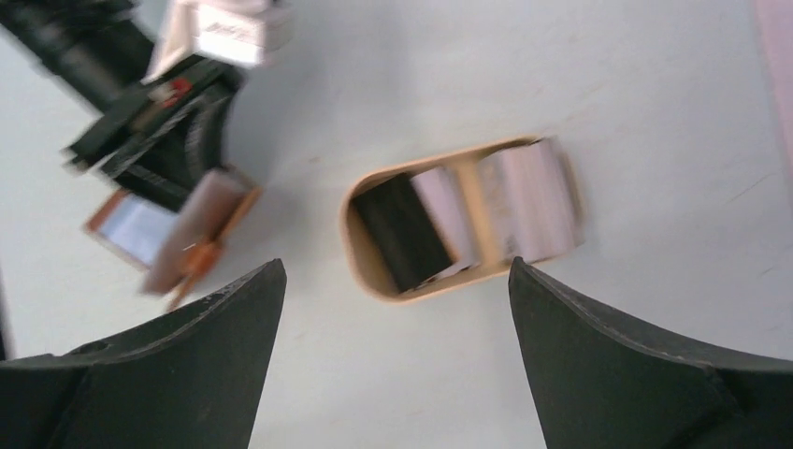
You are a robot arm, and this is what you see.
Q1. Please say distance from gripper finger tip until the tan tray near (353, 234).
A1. 7.0 inches

